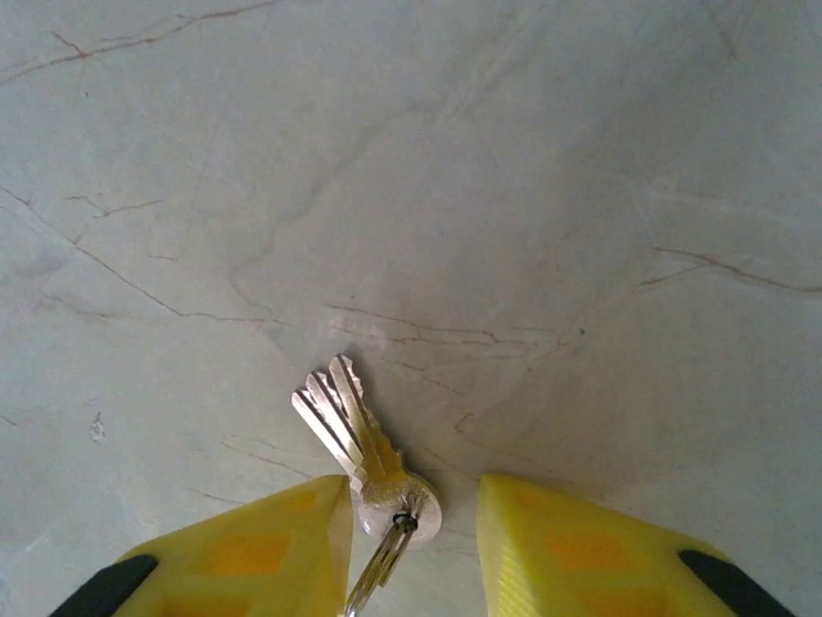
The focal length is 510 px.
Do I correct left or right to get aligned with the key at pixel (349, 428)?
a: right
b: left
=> b
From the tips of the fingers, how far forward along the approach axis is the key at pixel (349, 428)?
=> 0.4in
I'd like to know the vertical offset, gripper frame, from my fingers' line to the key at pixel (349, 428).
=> 0.3in up
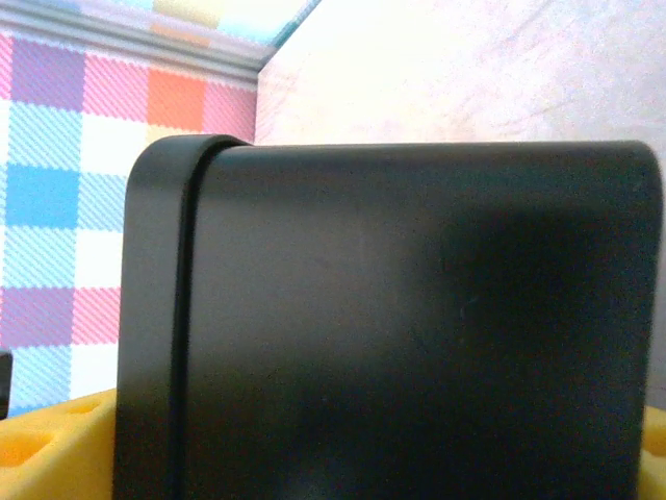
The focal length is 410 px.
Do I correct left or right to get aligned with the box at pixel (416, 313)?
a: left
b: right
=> b
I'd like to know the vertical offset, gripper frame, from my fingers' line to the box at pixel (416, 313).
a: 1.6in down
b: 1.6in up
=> b
